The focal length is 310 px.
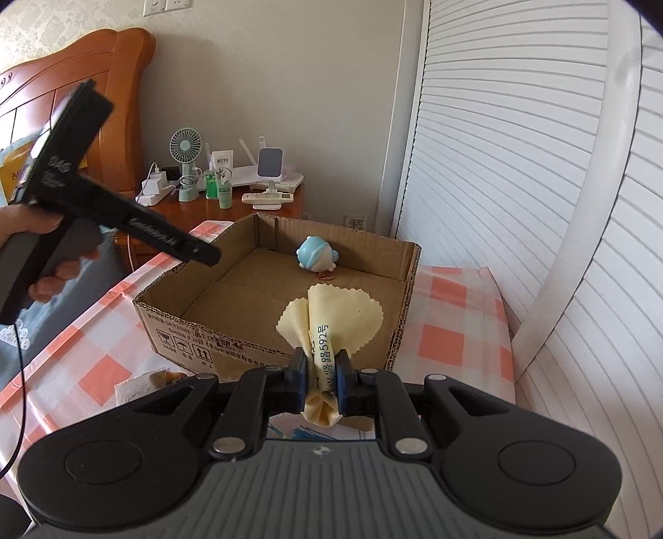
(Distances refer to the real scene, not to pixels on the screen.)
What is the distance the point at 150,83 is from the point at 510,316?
1.17 metres

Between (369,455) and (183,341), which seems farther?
(183,341)

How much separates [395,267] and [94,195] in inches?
14.72

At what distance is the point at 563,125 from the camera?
275mm

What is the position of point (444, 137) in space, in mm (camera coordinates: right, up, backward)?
(302, 362, -656)

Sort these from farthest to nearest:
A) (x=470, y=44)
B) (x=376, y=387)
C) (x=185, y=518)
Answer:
(x=470, y=44)
(x=376, y=387)
(x=185, y=518)

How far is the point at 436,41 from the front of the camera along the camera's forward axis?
2.000ft

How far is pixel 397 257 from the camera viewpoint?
420mm

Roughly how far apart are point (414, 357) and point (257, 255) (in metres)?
0.28

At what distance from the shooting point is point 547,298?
0.30 m

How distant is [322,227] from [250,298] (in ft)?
0.47

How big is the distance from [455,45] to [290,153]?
0.62 meters

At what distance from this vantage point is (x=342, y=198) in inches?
41.89

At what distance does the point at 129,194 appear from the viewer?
0.75 m

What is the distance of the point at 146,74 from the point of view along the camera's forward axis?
0.72 metres

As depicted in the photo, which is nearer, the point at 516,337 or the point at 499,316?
the point at 516,337

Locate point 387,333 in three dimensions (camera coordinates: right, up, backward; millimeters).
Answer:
(73, -54, -334)

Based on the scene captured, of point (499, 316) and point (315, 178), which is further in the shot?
point (315, 178)

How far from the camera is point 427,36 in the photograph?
25.95 inches

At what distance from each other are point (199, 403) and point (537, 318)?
1.288ft

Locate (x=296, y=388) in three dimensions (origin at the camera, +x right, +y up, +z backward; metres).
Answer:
(-0.007, -0.030, -0.087)

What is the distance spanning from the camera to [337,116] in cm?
88.7

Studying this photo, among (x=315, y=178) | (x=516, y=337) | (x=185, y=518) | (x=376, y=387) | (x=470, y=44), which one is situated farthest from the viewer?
(x=315, y=178)
